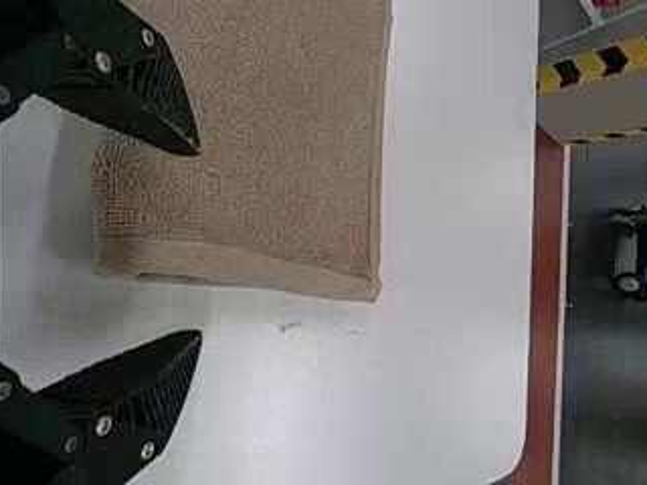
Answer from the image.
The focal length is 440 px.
1. Is the camera more than 93 centimeters away from pixel (457, 148)?
no
2. Depth estimate for pixel (284, 435), please. Measure in cm. Reply in plain English.
25.3 centimeters.
3. Length of the straight line joining pixel (94, 358) and pixel (482, 437) (cm)? Reply in plain English.
Roughly 33.6 centimeters in a straight line.
4. Quick check: how far is pixel (77, 277) from pixel (457, 148) (cm)? Reply in plain English.
That's roughly 30.9 centimeters.
5. Does pixel (94, 358) lie farther from the camera than pixel (265, 374)?
no
6. Work out how far pixel (557, 132) is from the camera's viewpoint. Measure in cm. Reply in plain English.
247.9 centimeters, roughly.
7. In this image, which is closer: pixel (482, 437) or pixel (77, 277)? Reply in plain English.
Should be pixel (77, 277).
8. Find the real distance, not the image one, between pixel (557, 132) and pixel (284, 435). Measure in cm. Reply in plain English.
Straight line: 274.4 centimeters.
